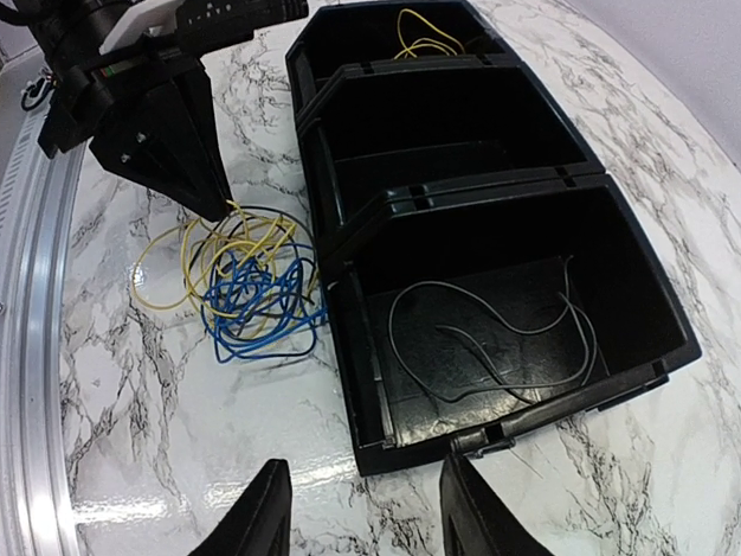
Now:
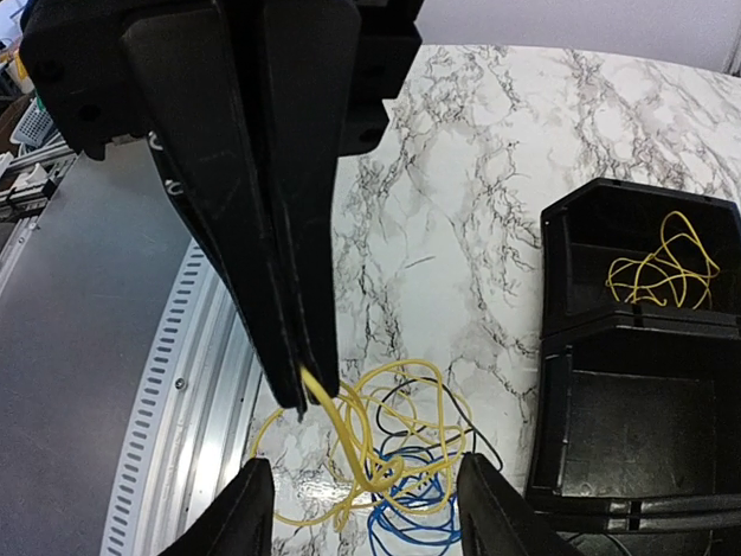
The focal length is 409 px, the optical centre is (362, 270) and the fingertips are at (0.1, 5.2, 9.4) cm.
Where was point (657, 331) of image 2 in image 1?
[388, 73]
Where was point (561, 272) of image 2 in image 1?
[303, 80]
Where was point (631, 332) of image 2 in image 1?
[362, 80]
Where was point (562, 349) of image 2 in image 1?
[312, 122]
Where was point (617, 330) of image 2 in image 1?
[348, 81]
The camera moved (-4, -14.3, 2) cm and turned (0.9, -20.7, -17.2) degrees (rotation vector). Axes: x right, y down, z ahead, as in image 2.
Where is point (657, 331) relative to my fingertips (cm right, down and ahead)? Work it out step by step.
Same point in image 1: (388, 73)
Lens distortion: too large to triangulate
Depth by eye ≈ 20.9 cm
Right of the camera ≈ 18.5 cm
Down from the camera ≈ 3.8 cm
Offset = (right, down, depth) - fingertips = (18.5, 3.8, 20.9) - (0.1, 5.2, 9.4) = (18.4, -1.4, 11.5) cm
Would the fingertips close on that exact spot? no
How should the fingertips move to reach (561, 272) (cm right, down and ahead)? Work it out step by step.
Same point in image 1: (303, 80)
Lens distortion: too large to triangulate
Depth by eye ≈ 28.1 cm
Right of the camera ≈ 14.9 cm
Down from the camera ≈ 0.1 cm
Offset = (right, down, depth) - fingertips = (14.9, 0.1, 28.1) - (0.1, 5.2, 9.4) = (14.8, -5.1, 18.7) cm
Would the fingertips close on that exact spot? no
